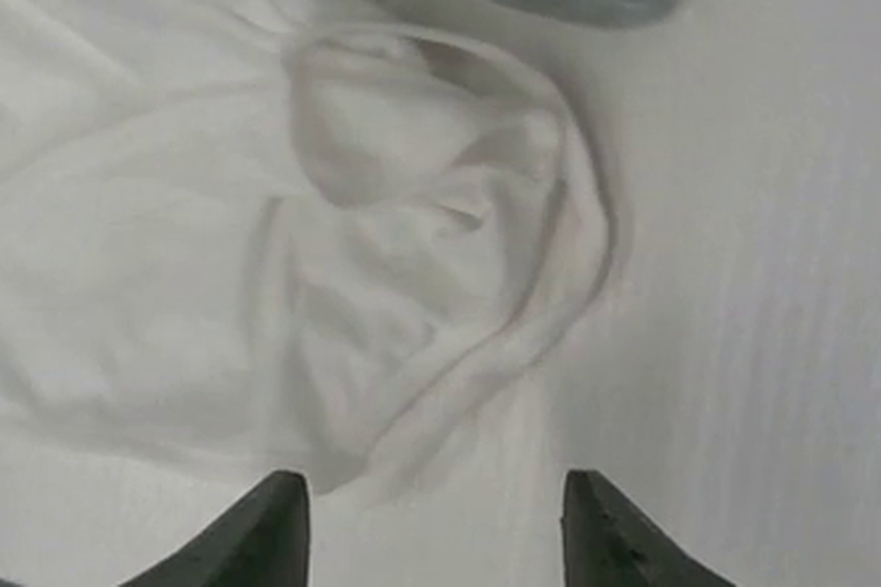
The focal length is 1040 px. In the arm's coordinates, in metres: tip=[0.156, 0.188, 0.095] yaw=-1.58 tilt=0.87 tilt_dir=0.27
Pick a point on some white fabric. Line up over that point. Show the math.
White fabric: at (17, 125)
Where the gripper would land: (563, 416)
Gap right in the image ≈ -0.147 m
Gap up in the image ≈ 0.071 m
Image right, in the arm's axes = (cos(yaw), sin(yaw)) = (cos(-1.58), sin(-1.58)) = (-0.009, -1.000)
Image up, in the arm's axes = (-sin(yaw), cos(yaw)) = (1.000, -0.009)
Move = gap right × image right + gap up × image up = -0.147 × (-0.009, -1.000) + 0.071 × (1.000, -0.009) = (0.072, 0.146) m
Goal = tip + move = (0.156, 0.188) + (0.072, 0.146) = (0.228, 0.334) m
Distance to move = √(0.072² + 0.146²) = 0.163 m
Lined up before moving (within 0.02 m)? 0.163 ≥ 0.02, so no
